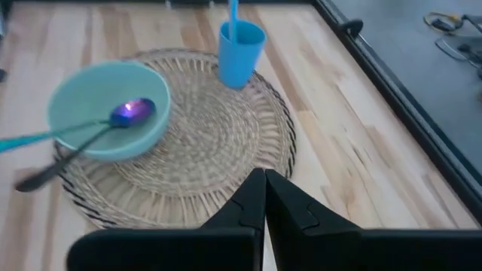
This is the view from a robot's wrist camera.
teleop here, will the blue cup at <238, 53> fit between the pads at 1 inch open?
nope
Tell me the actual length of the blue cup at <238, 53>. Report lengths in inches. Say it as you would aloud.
five inches
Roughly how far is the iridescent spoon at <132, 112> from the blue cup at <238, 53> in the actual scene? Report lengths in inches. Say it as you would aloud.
seven inches
